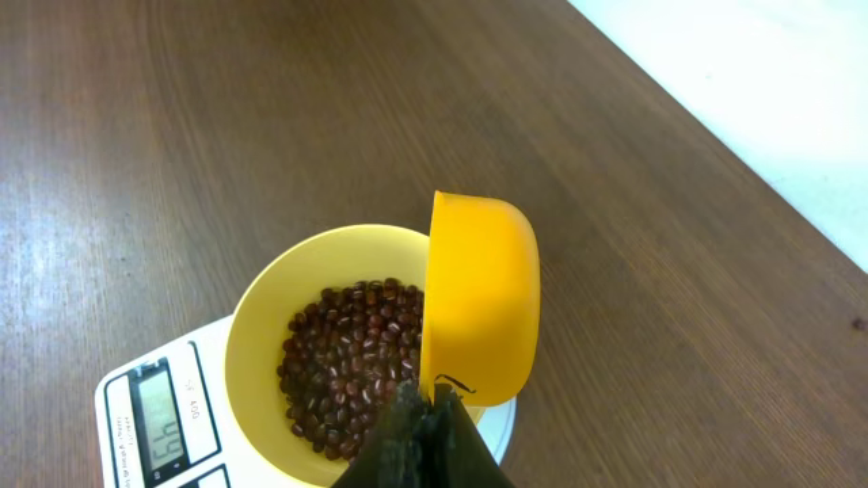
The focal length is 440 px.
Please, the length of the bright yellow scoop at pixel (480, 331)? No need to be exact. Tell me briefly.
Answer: 6 cm or so.
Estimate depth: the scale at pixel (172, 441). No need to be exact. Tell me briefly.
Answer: Roughly 23 cm from the viewpoint.
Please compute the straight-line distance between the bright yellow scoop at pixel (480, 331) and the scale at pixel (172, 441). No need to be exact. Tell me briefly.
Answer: Roughly 21 cm in a straight line.
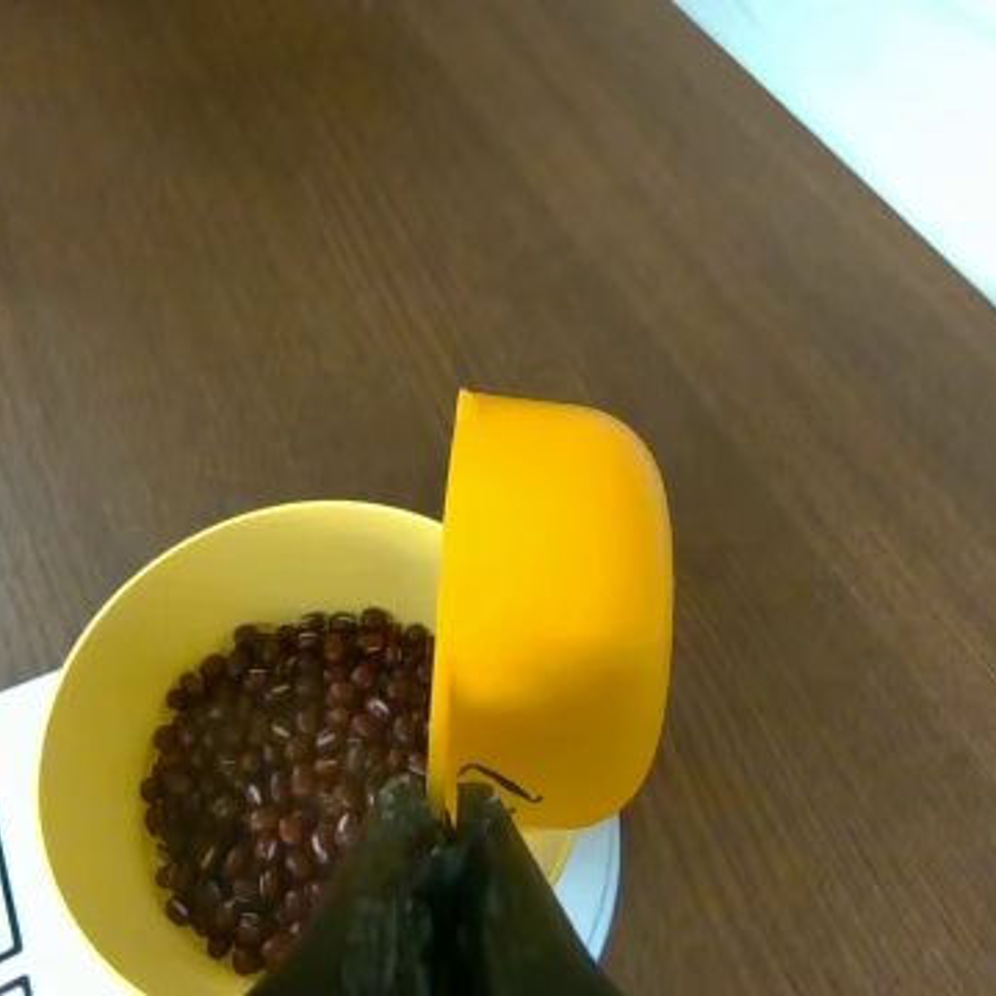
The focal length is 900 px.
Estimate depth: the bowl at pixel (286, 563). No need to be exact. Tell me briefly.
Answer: Roughly 24 cm from the viewpoint.
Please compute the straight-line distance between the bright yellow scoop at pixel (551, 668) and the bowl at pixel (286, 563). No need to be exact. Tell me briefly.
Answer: Roughly 14 cm in a straight line.
